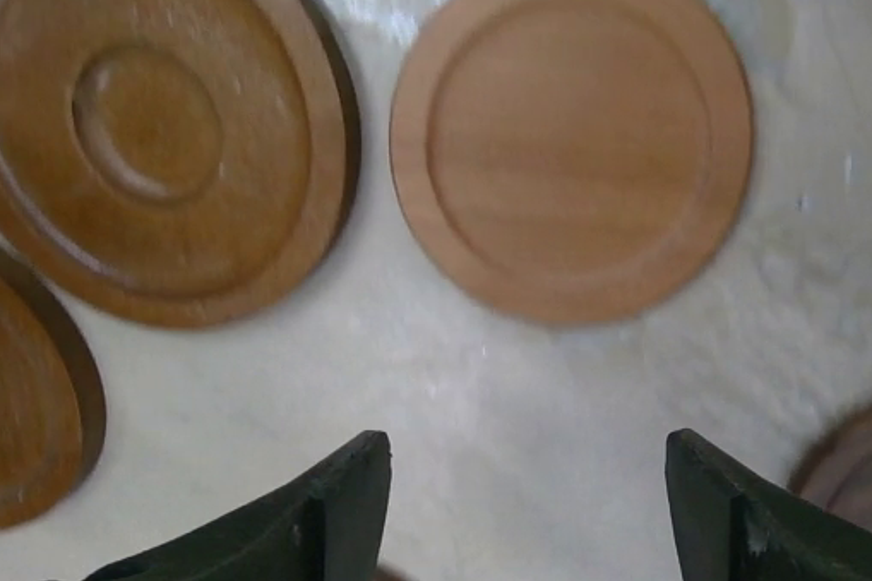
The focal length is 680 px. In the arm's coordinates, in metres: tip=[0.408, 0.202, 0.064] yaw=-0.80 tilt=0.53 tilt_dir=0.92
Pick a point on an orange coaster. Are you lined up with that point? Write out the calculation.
Orange coaster: pixel (38, 403)
Spot straight below the gripper: (543, 364)
Gap right in the image ≈ -0.158 m
Gap up in the image ≈ -0.013 m
Image right, in the arm's axes = (cos(yaw), sin(yaw)) = (cos(-0.80), sin(-0.80)) = (0.697, -0.717)
Image up, in the arm's axes = (-sin(yaw), cos(yaw)) = (0.717, 0.697)
Move = gap right * image right + gap up * image up = -0.158 * (0.697, -0.717) + (-0.013) * (0.717, 0.697) = (-0.119, 0.104) m
Target = tip + move = (0.408, 0.202) + (-0.119, 0.104) = (0.289, 0.306) m
Length of the move = sqrt((-0.119)^2 + 0.104^2) = 0.158 m
Lined up (within 0.02 m)? 0.158 >= 0.02, so no
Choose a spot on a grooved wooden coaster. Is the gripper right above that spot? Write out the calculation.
Grooved wooden coaster: pixel (573, 113)
Spot straight below the gripper: (543, 364)
Gap right in the image ≈ 0.008 m
Gap up in the image ≈ 0.069 m
Image right, in the arm's axes = (cos(yaw), sin(yaw)) = (cos(-0.80), sin(-0.80)) = (0.697, -0.717)
Image up, in the arm's axes = (-sin(yaw), cos(yaw)) = (0.717, 0.697)
Move = gap right * image right + gap up * image up = 0.008 * (0.697, -0.717) + 0.069 * (0.717, 0.697) = (0.055, 0.042) m
Target = tip + move = (0.408, 0.202) + (0.055, 0.042) = (0.463, 0.244) m
Length of the move = sqrt(0.055^2 + 0.042^2) = 0.069 m
Lined up (within 0.02 m)? 0.069 >= 0.02, so no
